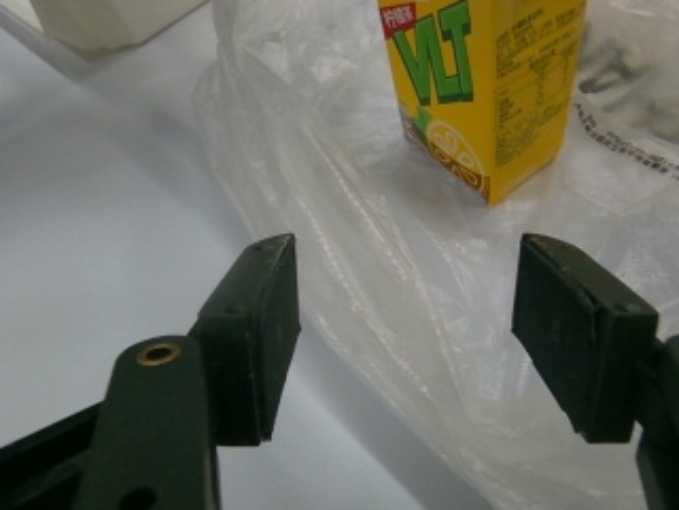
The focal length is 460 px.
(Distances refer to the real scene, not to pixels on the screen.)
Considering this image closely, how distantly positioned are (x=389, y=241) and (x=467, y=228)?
0.108ft

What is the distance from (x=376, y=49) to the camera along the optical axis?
0.27 meters

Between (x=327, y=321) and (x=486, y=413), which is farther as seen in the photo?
(x=327, y=321)

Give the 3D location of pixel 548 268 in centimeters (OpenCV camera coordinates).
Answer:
(4.0, 0.3, 8.4)

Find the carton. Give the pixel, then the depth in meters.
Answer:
(484, 88), 0.147 meters

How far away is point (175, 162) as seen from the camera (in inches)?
10.54

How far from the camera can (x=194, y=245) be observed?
0.23m

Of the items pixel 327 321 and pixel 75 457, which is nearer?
pixel 75 457

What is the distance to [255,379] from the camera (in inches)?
2.88

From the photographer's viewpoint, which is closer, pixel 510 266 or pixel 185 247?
pixel 510 266

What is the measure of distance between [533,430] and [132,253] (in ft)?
0.64

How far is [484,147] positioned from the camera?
0.17 m

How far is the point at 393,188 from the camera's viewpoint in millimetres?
212

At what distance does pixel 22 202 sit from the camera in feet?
0.93

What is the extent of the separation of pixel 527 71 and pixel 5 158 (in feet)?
1.07

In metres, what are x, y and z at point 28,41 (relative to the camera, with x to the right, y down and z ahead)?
(-0.260, -0.179, 0.410)

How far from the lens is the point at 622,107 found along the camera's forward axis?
187 mm

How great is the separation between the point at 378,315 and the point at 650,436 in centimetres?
11.4
